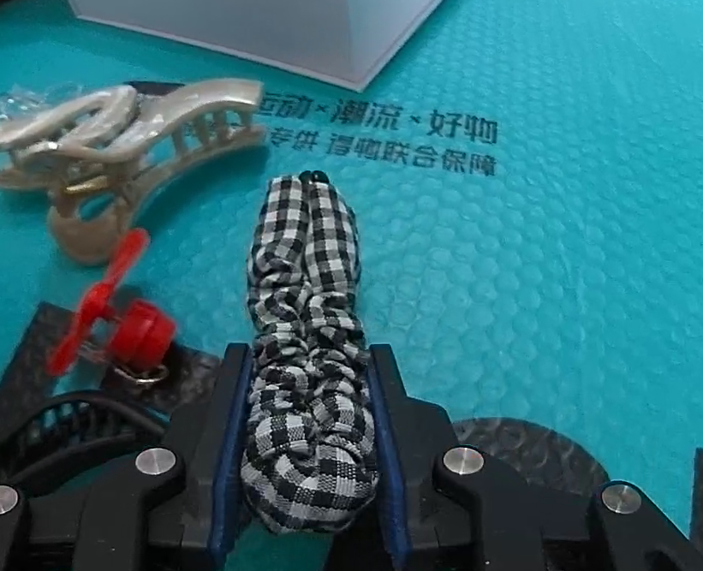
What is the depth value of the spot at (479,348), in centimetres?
15.4cm.
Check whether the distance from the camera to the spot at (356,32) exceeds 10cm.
Yep.
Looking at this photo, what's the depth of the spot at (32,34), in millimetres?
285mm.
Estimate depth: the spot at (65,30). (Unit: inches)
11.1in.
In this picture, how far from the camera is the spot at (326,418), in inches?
4.0in.
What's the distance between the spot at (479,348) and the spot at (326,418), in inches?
2.7in.
